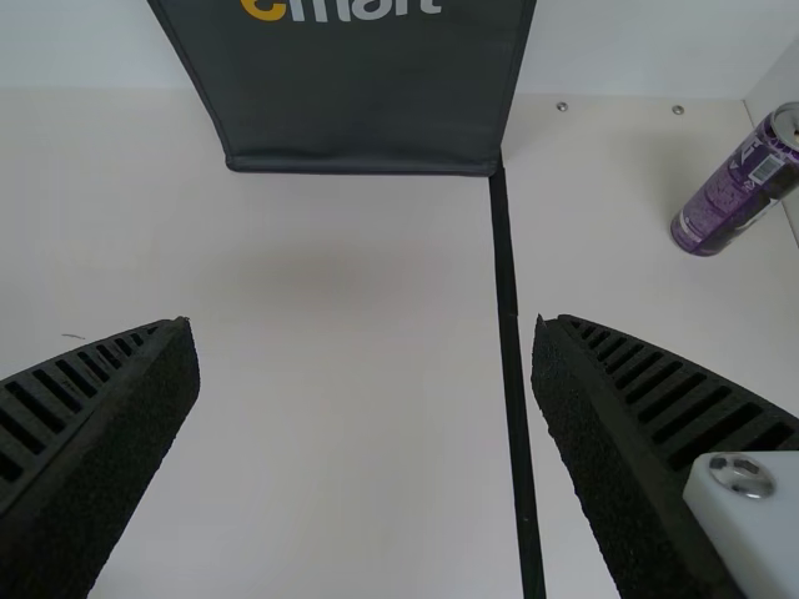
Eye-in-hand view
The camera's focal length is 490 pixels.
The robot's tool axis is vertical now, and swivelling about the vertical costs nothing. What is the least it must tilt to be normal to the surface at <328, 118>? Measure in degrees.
90
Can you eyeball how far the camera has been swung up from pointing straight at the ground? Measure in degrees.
25
